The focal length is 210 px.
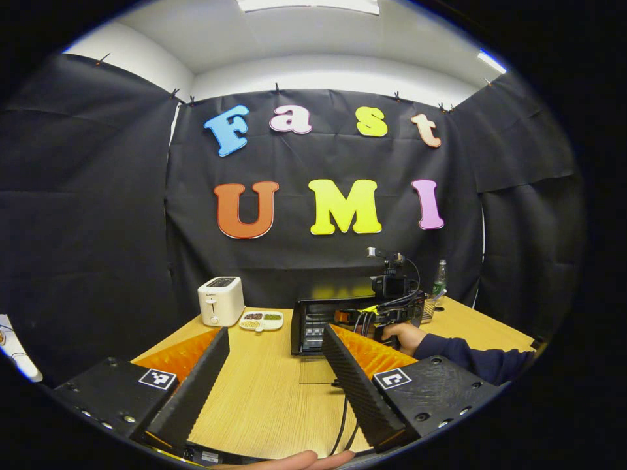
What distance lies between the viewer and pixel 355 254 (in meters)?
0.949

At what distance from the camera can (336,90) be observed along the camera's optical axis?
102.5 cm

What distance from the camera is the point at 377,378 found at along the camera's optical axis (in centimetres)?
6.8

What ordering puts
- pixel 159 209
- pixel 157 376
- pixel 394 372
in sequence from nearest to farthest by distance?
pixel 157 376
pixel 394 372
pixel 159 209

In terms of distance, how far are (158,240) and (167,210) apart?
0.623ft

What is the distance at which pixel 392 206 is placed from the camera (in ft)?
3.232

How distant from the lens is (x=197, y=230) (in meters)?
0.894

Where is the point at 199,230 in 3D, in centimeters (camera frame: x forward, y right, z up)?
(89.7, -54.5, 3.0)

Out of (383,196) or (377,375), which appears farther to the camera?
(383,196)

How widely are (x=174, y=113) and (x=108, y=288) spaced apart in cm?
114.3

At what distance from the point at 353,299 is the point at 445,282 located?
55.7 centimetres

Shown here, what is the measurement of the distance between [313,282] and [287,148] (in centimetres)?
75.7

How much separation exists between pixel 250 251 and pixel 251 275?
5.02 inches

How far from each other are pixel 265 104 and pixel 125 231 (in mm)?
1082

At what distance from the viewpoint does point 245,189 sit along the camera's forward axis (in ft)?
3.082

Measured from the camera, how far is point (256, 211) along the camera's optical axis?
0.935 m

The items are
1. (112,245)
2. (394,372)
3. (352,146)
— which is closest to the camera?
(394,372)

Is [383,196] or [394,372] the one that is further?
[383,196]

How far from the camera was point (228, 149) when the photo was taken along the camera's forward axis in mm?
942

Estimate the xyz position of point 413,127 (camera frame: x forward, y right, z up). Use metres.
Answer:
(1.038, 0.658, 0.752)

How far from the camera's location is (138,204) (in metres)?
0.687

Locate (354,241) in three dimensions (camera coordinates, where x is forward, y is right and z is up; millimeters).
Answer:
(955, 190, -32)
